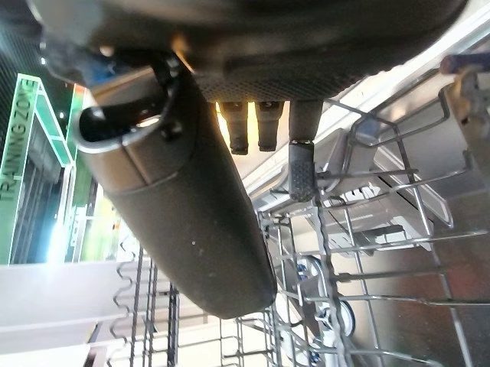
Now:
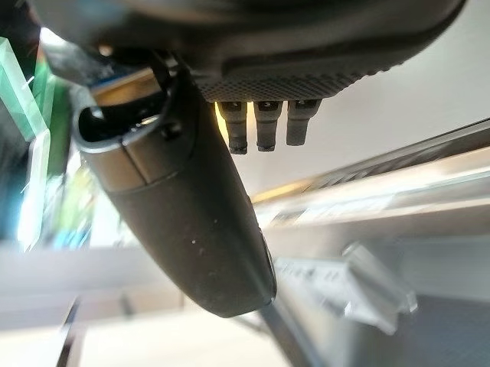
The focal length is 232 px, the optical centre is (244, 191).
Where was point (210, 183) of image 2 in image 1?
on the gripper
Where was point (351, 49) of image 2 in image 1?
on the gripper
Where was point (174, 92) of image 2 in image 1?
on the gripper
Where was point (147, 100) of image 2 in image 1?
on the gripper
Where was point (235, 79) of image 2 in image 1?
on the gripper
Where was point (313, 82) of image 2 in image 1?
on the gripper
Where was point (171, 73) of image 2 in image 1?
on the gripper
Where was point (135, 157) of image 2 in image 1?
on the gripper
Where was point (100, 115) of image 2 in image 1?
on the gripper
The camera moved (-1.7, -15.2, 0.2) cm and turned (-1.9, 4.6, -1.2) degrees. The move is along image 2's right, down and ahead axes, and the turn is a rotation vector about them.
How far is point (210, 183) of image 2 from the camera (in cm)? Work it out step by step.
In image 1: it moves with the camera, so can't triangulate
Depth by eye ≈ 6.5 cm
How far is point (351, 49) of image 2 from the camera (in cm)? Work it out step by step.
In image 1: it moves with the camera, so can't triangulate
Depth by eye ≈ 5.0 cm
